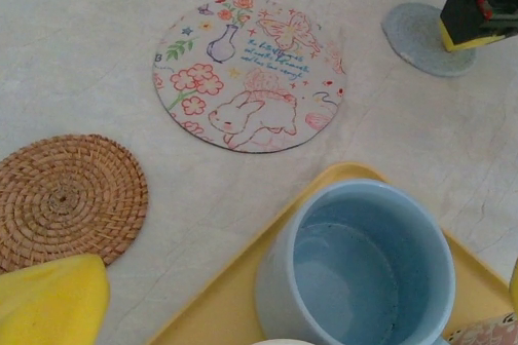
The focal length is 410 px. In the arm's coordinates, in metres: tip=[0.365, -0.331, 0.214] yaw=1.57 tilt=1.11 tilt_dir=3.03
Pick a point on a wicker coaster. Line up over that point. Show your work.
Wicker coaster: at (61, 200)
Spot straight below the gripper: (263, 339)
Gap right in the picture: about -0.130 m
Gap up in the picture: about 0.094 m
Picture right, in the arm's axes = (cos(yaw), sin(yaw)) = (cos(1.57), sin(1.57)) = (0.001, 1.000)
Picture up, in the arm's axes = (-sin(yaw), cos(yaw)) = (-1.000, 0.001)
Move = gap right * picture right + gap up * picture up = -0.130 * (0.001, 1.000) + 0.094 * (-1.000, 0.001) = (-0.094, -0.130) m
Target = tip + move = (0.365, -0.331) + (-0.094, -0.130) = (0.271, -0.461) m
Distance to move = sqrt((-0.094)^2 + (-0.130)^2) = 0.160 m
Already lined up (within 0.02 m)? 0.160 >= 0.02, so no
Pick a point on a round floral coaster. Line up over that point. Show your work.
Round floral coaster: at (248, 74)
Spot straight below the gripper: (263, 339)
Gap right in the picture: about -0.015 m
Gap up in the picture: about 0.228 m
Picture right, in the arm's axes = (cos(yaw), sin(yaw)) = (cos(1.57), sin(1.57)) = (0.001, 1.000)
Picture up, in the arm's axes = (-sin(yaw), cos(yaw)) = (-1.000, 0.001)
Move = gap right * picture right + gap up * picture up = -0.015 * (0.001, 1.000) + 0.228 * (-1.000, 0.001) = (-0.228, -0.015) m
Target = tip + move = (0.365, -0.331) + (-0.228, -0.015) = (0.137, -0.346) m
Distance to move = sqrt((-0.228)^2 + (-0.015)^2) = 0.228 m
Already lined up (within 0.02 m)? 0.228 >= 0.02, so no
